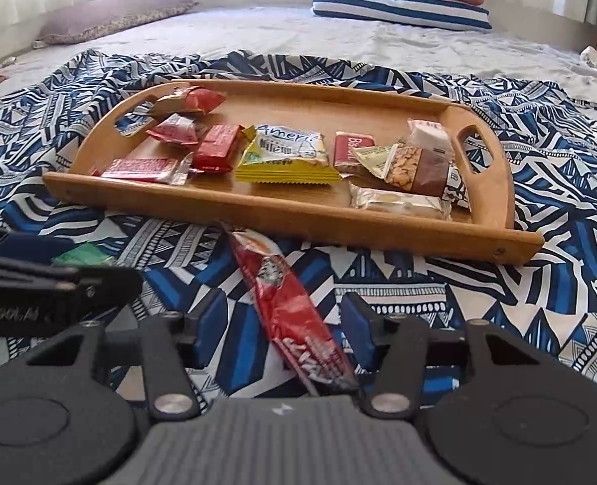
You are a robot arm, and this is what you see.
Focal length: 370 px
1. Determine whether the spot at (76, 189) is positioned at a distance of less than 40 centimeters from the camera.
yes
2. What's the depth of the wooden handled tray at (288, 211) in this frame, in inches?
The depth is 9.0 inches.
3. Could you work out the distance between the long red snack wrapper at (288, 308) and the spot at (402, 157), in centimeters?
It's about 17.9 centimeters.
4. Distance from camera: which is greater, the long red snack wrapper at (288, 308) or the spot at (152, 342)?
The long red snack wrapper at (288, 308), it's more distant.
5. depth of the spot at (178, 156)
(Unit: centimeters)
30.7 centimeters from the camera.
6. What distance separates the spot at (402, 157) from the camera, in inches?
Its depth is about 10.9 inches.
